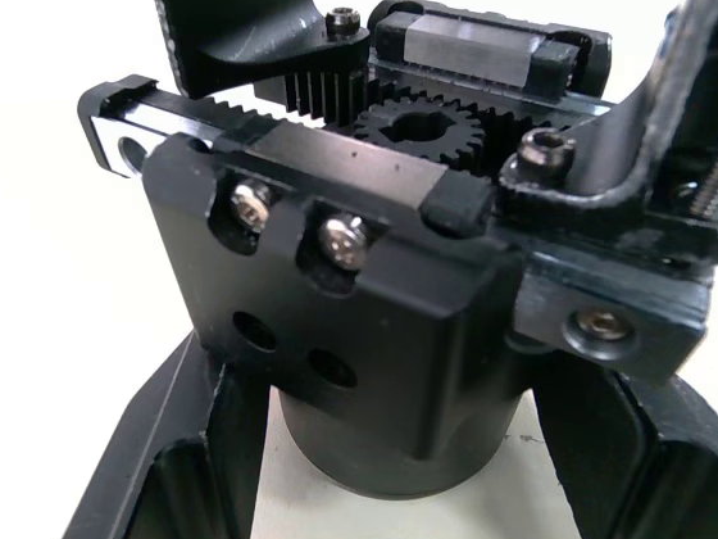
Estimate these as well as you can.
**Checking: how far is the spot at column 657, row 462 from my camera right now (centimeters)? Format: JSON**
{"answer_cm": 5.9}

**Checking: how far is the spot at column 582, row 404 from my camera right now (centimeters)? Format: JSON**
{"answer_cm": 7.0}

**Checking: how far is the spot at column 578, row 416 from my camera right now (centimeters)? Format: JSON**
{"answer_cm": 7.1}

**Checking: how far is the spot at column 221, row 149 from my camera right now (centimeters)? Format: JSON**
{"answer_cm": 5.7}

